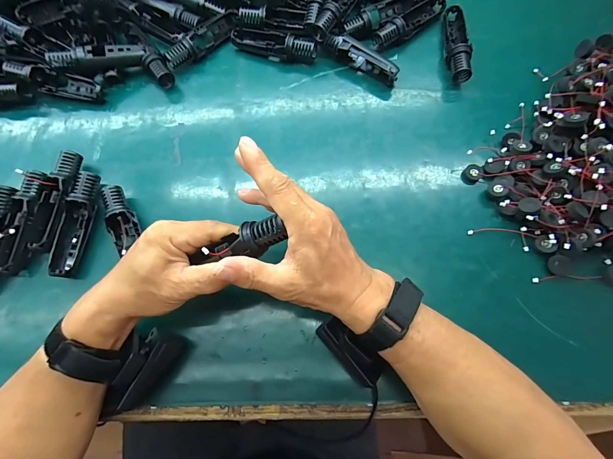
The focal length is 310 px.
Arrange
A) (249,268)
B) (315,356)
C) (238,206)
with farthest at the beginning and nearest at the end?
(238,206), (315,356), (249,268)

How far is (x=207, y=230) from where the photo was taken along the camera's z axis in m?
0.274

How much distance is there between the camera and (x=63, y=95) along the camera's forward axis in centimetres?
44.1

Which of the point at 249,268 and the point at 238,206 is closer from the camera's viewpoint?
the point at 249,268

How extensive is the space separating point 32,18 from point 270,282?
0.510 m

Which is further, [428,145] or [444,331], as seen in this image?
[428,145]

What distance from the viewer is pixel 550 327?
1.073 ft

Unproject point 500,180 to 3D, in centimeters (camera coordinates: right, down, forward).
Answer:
(22.8, -5.8, 36.8)

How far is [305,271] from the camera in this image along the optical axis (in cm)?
24.6

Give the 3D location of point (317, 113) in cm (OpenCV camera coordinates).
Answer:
(1.5, -15.4, 41.7)

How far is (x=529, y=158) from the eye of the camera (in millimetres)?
361

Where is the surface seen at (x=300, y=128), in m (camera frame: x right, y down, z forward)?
(-0.008, -0.133, 0.412)

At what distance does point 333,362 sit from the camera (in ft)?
1.066

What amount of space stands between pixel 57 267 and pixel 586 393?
56.2cm

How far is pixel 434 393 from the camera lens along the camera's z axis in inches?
9.88

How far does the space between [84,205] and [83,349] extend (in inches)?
7.17

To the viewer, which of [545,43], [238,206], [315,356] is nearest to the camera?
[315,356]

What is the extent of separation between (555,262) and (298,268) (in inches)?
11.35

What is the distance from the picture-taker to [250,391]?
31.6 centimetres

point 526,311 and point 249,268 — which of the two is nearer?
point 249,268

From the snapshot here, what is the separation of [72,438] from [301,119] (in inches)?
16.01

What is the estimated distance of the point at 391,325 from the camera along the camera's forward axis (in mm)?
255

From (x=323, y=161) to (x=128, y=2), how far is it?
37.4 centimetres
